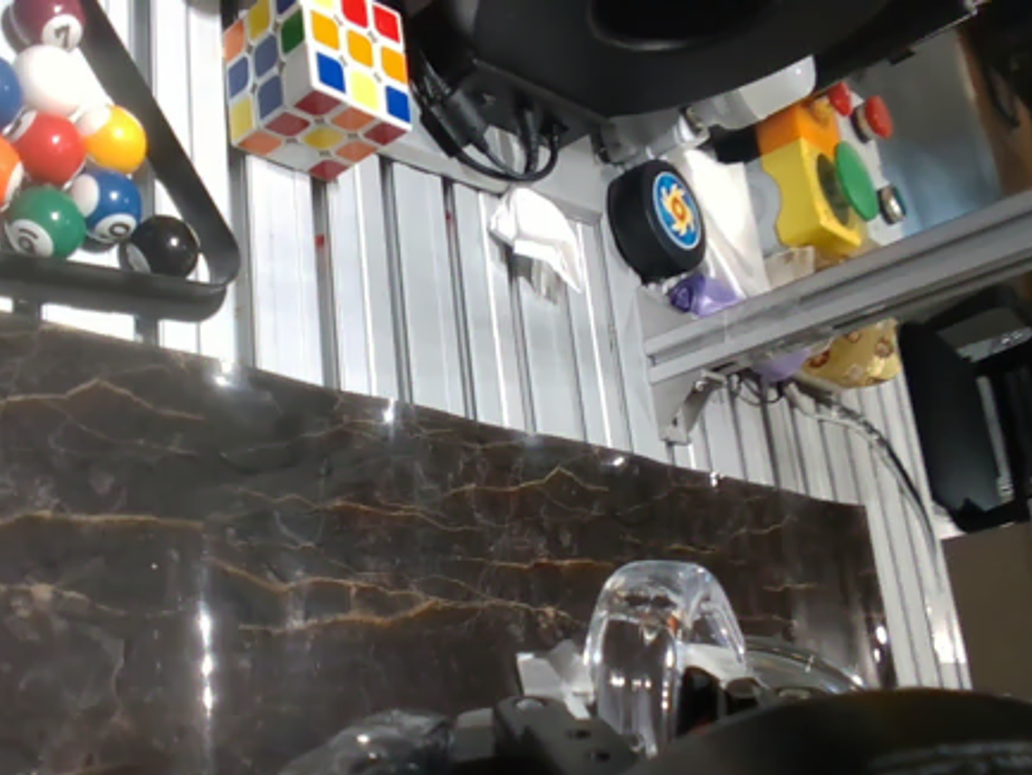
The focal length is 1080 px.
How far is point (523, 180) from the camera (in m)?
0.57
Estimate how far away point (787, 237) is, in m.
0.76
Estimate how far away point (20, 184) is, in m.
0.35
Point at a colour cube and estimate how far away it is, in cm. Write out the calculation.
Position in the image: (315, 67)
Opposite edges: (227, 90), (408, 90)
Span in pixels = 408 - 227 = 181 px
Actual span ≈ 7.6 cm
Distance from the camera = focal length · actual span / span in pixels = 1080 · 7.6 / 181 = 45.3 cm
